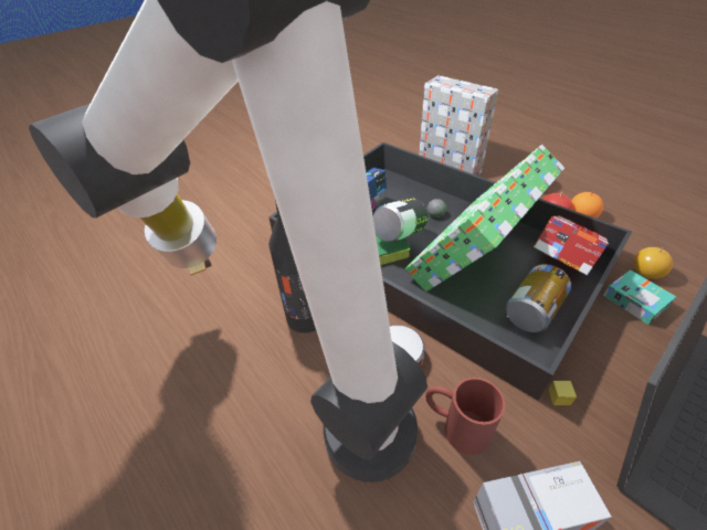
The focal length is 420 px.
- Does the spot at <325, 175> fall at a range of less than 150 mm from the camera?
- No
- The spot at <520, 179> vs the mug near <475, 406>: how much deeper into the scene is the first? Tell me briefly.
- Something like 106 mm.
- dist the can near <400, 220> to the spot at <654, 348>? Tell me briefly.
- 483 mm
